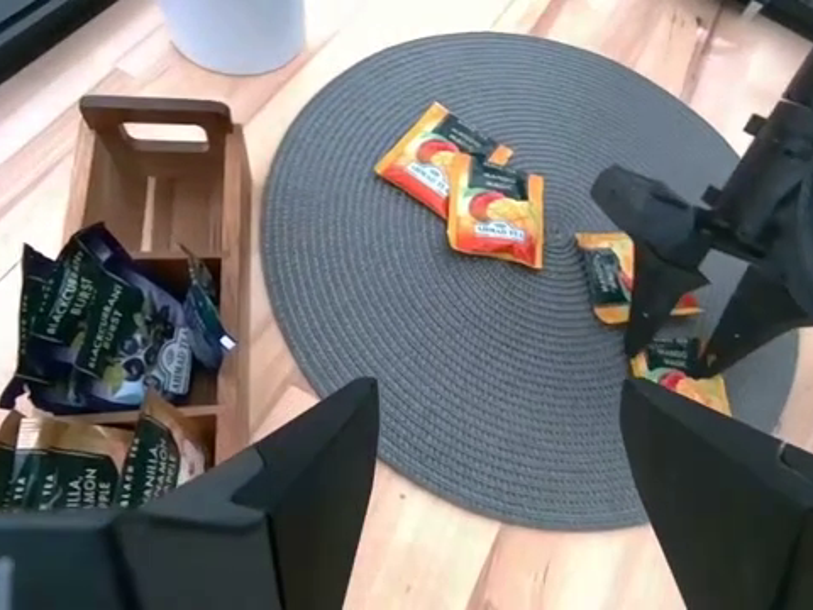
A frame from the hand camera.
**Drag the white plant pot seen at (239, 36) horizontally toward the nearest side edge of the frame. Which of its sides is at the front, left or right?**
Left

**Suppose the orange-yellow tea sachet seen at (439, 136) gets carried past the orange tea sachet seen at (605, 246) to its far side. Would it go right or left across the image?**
Right

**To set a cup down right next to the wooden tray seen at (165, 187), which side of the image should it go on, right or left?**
Left

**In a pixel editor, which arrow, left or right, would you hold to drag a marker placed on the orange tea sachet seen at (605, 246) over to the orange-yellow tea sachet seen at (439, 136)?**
Left

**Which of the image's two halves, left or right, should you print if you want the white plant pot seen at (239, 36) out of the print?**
Right

